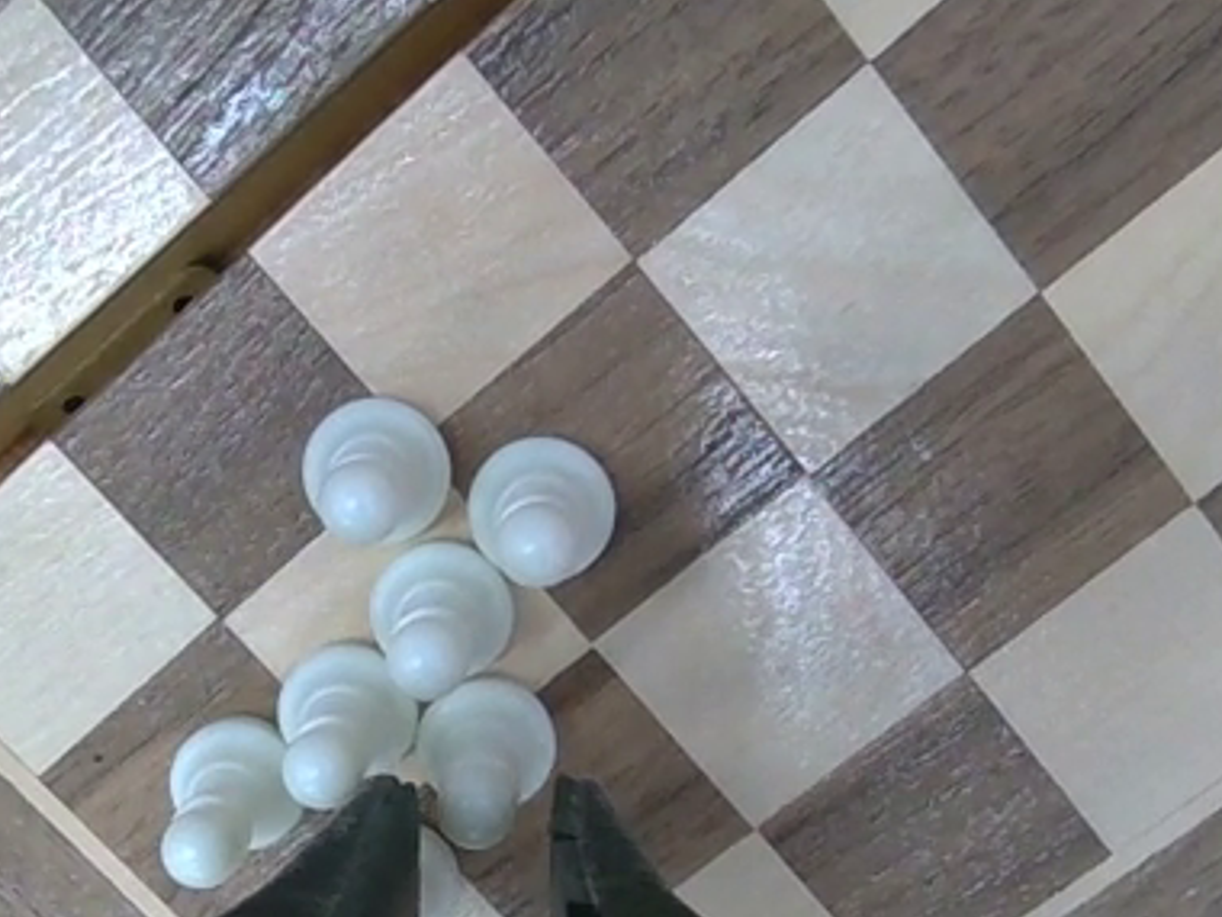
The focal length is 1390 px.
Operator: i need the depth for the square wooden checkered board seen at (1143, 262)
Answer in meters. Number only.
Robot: 0.144
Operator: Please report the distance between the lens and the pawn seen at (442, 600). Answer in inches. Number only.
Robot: 5.9
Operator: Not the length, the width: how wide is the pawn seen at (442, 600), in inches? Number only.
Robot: 0.6
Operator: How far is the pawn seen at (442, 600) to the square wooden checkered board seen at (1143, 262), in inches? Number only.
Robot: 3.2
